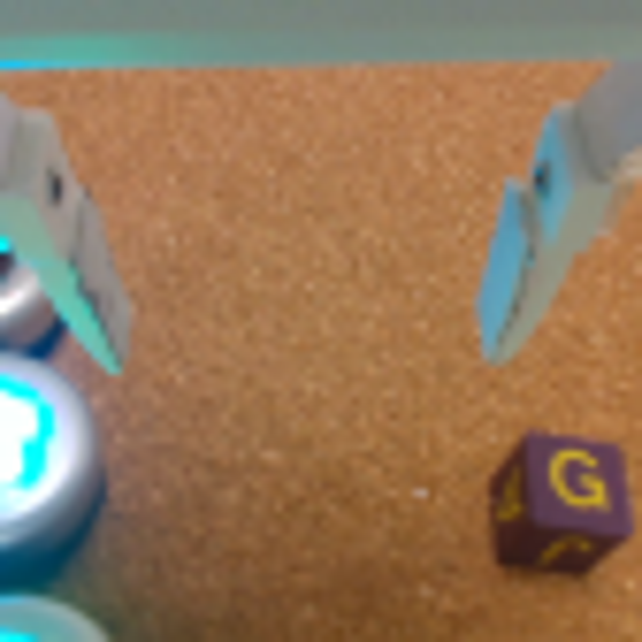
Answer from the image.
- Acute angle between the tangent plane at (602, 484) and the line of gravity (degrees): 87
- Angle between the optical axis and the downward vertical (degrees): 38
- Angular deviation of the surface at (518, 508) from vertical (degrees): 1
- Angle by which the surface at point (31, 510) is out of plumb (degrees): 61
